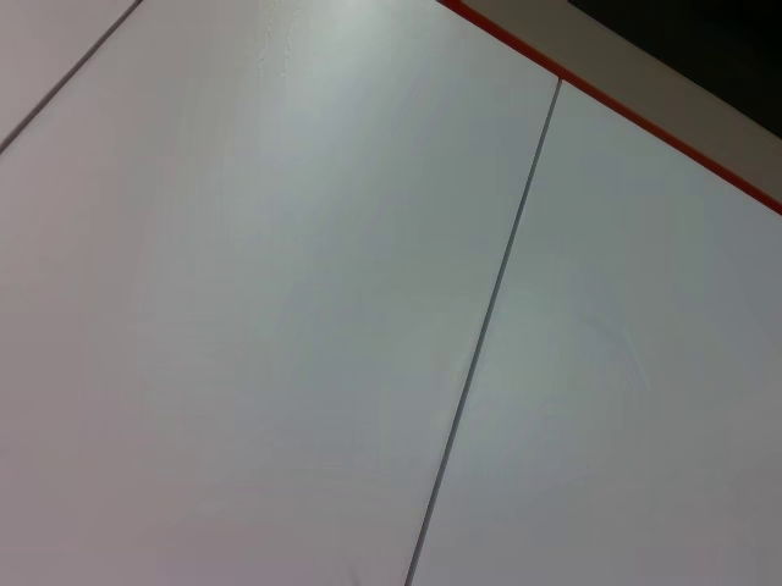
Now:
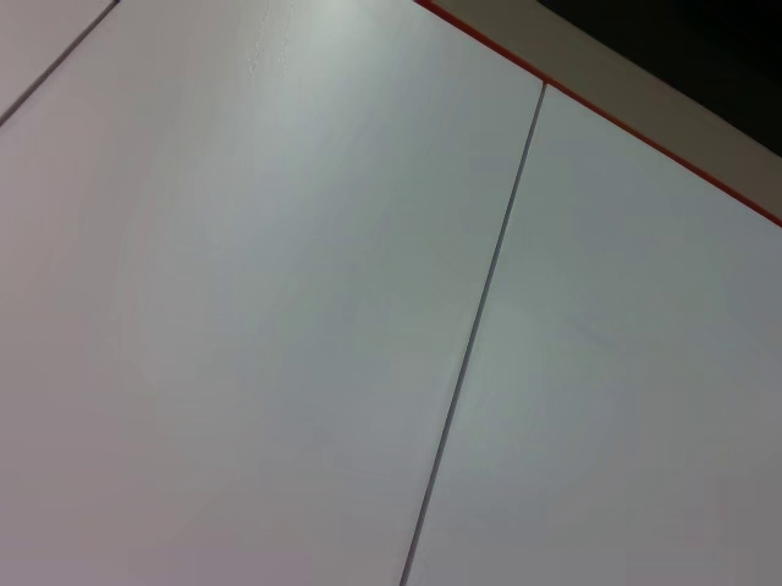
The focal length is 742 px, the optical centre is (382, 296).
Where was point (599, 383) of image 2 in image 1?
[606, 382]
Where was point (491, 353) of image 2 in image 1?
[500, 351]
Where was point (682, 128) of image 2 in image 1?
[698, 121]
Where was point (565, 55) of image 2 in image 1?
[582, 46]
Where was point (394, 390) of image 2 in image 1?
[403, 386]
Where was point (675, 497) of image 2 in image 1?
[678, 496]
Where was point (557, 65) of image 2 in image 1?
[574, 55]
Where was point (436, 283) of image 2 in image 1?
[447, 281]
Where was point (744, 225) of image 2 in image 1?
[756, 225]
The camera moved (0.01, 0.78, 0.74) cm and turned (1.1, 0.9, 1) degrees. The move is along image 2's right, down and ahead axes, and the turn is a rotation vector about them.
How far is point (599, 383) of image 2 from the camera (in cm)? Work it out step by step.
Same point in image 1: (606, 382)
Lens distortion: small
With the camera's turn undone = (606, 382) rotated by (-1.1, -0.9, -1) degrees = (595, 392)
Parallax in y = 392 − 383 = 9 px, too small to triangulate
Estimated depth ≈ 53.0 cm
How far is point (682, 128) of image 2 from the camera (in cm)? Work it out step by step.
Same point in image 1: (698, 121)
Lens distortion: small
With the camera's turn undone = (698, 121) rotated by (-1.1, -0.9, -1) degrees = (680, 132)
Parallax in y = 132 − 128 = 4 px, too small to triangulate
Estimated depth ≈ 172.0 cm
